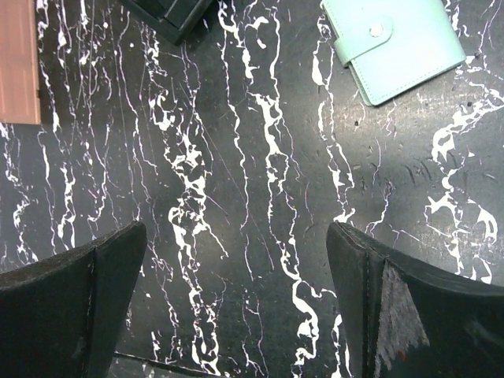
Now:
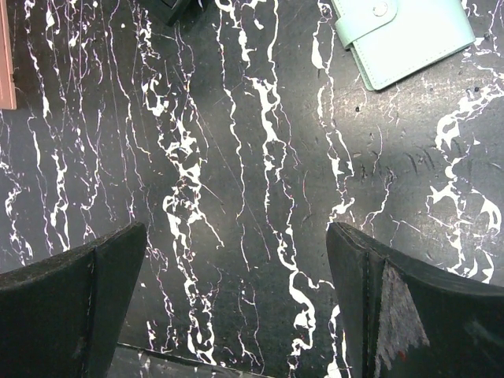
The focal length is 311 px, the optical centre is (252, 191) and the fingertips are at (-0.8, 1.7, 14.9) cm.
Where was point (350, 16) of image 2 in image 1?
[347, 36]
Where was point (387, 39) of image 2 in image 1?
[383, 58]
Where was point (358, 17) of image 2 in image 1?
[356, 37]
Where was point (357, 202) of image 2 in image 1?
[358, 213]
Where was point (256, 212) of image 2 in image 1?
[259, 222]
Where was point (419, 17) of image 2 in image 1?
[413, 38]
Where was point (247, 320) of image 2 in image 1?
[251, 329]
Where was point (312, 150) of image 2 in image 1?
[313, 162]
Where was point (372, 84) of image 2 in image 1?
[369, 100]
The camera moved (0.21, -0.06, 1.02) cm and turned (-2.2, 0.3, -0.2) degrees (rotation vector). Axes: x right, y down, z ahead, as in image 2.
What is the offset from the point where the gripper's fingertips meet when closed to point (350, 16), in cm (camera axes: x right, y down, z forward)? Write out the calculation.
Match in image 1: (347, 36)
Lens distortion: small
With the camera's turn undone = (347, 36) rotated by (2.2, -0.3, 0.2) degrees = (348, 21)
Shift in y = 21 - 16 = 5 px, too small to triangulate
Estimated depth ≈ 24.0 cm
Right of the camera ≈ 7.6 cm
Down from the camera ≈ -13.7 cm
From the fingertips = (right, down, depth) - fingertips = (7.6, -13.7, 24.0) - (-0.8, 1.7, 14.9) = (8.4, -15.4, 9.1) cm
Between the fingers? no
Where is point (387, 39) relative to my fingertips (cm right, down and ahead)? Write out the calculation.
Match in image 1: (383, 58)
Lens distortion: small
With the camera's turn undone = (383, 58) rotated by (2.2, -0.3, 0.2) degrees = (384, 44)
Shift in y = 44 - 39 = 5 px, too small to triangulate
Estimated depth ≈ 23.3 cm
Right of the camera ≈ 10.2 cm
Down from the camera ≈ -11.6 cm
From the fingertips = (right, down, depth) - fingertips = (10.2, -11.6, 23.3) - (-0.8, 1.7, 14.9) = (11.0, -13.3, 8.4) cm
Between the fingers? no
